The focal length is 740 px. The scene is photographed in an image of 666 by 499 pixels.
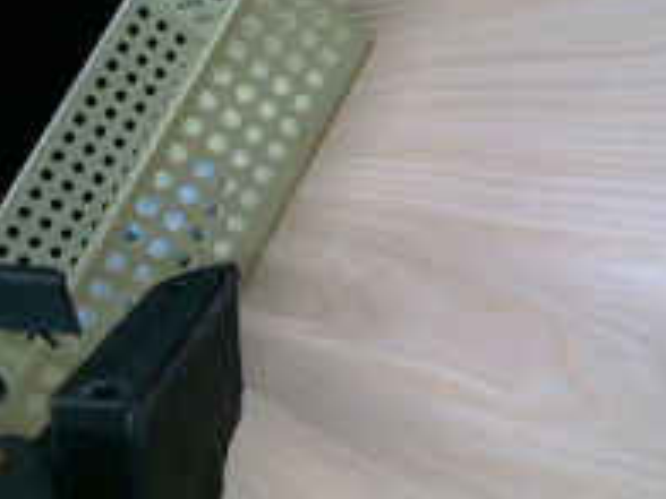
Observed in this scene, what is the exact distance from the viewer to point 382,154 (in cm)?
36.5

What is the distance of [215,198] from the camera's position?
0.383m

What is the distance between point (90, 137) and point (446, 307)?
34.7 cm

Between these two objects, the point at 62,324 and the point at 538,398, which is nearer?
the point at 538,398

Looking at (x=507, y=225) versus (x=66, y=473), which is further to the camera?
(x=507, y=225)

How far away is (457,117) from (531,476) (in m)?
0.172

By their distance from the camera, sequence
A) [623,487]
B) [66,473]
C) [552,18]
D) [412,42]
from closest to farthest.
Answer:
[66,473], [623,487], [552,18], [412,42]

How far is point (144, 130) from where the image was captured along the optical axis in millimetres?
557

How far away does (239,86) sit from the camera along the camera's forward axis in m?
0.380

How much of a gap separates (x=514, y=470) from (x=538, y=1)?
212mm

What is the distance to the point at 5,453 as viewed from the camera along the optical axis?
6.9 cm

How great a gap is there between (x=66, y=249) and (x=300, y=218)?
22.8cm

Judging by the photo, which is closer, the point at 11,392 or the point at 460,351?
the point at 460,351

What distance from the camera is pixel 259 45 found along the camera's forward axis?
38.2 cm

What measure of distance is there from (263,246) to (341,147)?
68mm

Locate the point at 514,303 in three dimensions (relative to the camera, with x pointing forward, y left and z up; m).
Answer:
(0.260, -0.065, -0.019)

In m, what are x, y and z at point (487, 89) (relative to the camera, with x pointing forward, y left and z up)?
(0.328, -0.070, 0.072)

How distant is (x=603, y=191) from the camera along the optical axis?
0.254m

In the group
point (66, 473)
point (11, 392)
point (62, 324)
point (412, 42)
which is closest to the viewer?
point (66, 473)

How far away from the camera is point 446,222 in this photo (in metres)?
0.306

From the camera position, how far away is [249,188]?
0.393m

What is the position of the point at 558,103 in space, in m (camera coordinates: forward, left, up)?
(0.290, -0.091, 0.059)

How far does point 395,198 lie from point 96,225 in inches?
11.74
